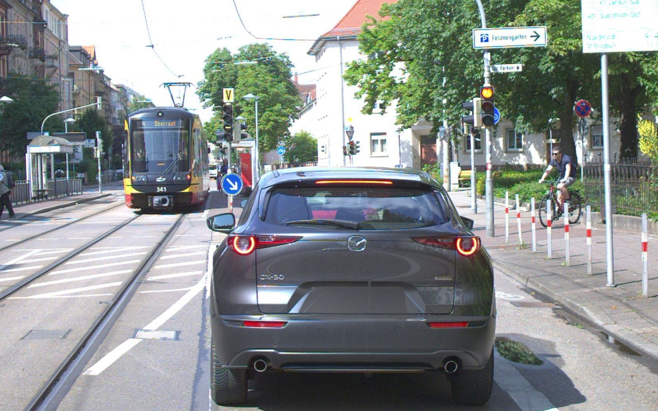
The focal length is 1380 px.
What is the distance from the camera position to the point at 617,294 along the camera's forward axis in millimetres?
15820

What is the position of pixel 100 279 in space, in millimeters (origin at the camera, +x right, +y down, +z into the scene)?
(-3045, 989, 18444)

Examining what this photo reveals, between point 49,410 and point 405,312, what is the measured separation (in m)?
2.42

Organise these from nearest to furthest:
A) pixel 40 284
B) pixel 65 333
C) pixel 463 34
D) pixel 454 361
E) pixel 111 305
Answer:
1. pixel 454 361
2. pixel 65 333
3. pixel 111 305
4. pixel 40 284
5. pixel 463 34

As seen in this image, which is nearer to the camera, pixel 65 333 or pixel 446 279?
pixel 446 279

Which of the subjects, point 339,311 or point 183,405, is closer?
point 339,311

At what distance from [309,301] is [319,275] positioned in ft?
0.61

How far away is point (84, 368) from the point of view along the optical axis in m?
10.4

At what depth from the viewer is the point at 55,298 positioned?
16050 millimetres

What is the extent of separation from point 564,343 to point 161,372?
396 cm

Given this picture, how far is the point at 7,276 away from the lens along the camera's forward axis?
1971 cm

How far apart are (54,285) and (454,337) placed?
10666 millimetres

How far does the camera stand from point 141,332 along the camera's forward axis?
12631mm

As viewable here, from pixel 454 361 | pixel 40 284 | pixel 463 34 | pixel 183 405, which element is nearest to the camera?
pixel 454 361

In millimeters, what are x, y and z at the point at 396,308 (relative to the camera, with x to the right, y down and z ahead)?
(403, 607, 8200)

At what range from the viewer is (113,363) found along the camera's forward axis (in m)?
10.7

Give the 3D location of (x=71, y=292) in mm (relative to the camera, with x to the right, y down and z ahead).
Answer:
(-3113, 1047, 16716)

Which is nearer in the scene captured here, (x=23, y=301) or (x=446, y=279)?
(x=446, y=279)

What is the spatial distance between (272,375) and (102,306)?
714 cm

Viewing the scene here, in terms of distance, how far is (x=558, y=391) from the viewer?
9871mm

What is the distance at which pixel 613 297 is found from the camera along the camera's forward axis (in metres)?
15.5

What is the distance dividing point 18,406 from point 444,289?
2810 mm

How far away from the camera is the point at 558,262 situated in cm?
2046
